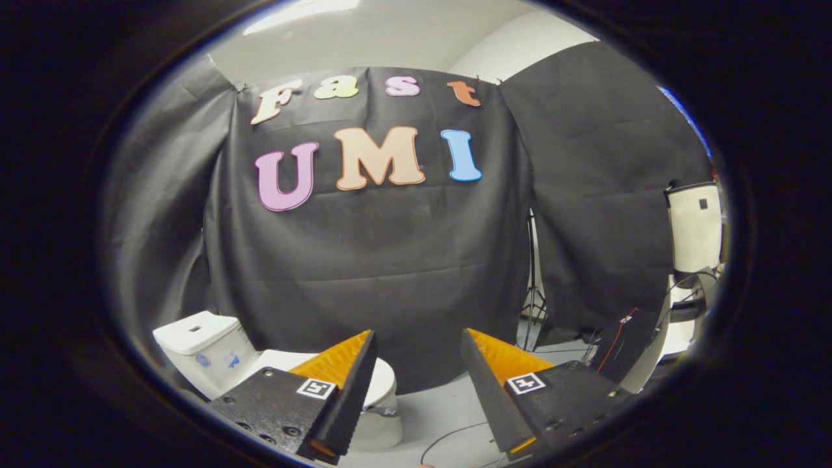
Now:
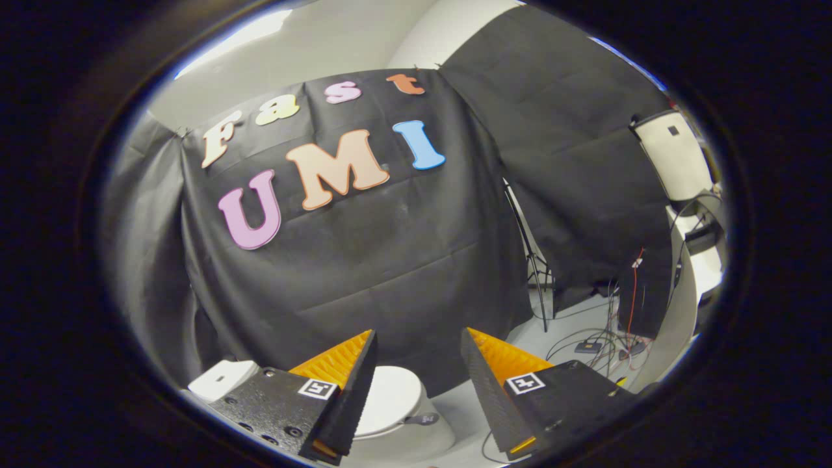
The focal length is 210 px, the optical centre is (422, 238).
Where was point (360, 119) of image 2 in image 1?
[412, 116]
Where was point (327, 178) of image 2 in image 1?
[367, 164]
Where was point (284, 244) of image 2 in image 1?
[307, 214]
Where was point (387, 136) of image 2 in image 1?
[434, 139]
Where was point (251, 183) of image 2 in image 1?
[293, 150]
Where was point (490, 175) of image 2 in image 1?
[518, 203]
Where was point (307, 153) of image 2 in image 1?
[355, 136]
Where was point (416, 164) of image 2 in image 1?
[453, 173]
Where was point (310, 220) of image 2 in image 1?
[339, 199]
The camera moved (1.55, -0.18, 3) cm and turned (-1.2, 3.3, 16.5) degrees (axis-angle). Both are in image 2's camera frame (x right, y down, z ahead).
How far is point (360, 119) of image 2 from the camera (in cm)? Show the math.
Match in image 1: (412, 116)
Lens distortion: too large to triangulate
Depth ~ 71.4 cm
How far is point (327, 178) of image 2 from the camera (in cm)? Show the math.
Match in image 1: (367, 164)
Lens distortion: too large to triangulate
Depth ~ 67.4 cm
